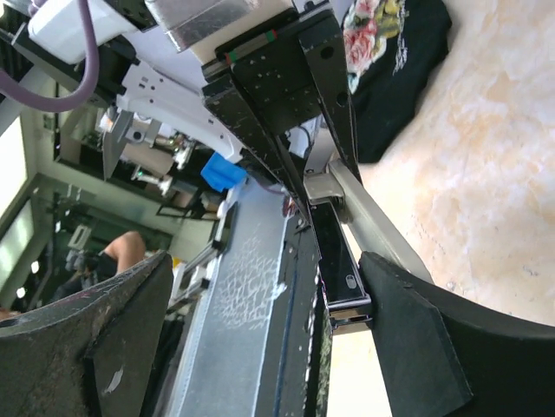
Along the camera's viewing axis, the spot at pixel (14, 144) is 4.32 meters out.
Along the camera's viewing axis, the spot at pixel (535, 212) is 0.26 meters out.
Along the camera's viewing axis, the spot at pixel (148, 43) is 0.78 meters out.
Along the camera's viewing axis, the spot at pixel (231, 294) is 0.75 meters out.
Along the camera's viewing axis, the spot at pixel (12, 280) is 4.67 meters out.
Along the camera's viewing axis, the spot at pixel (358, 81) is 0.55 meters out.
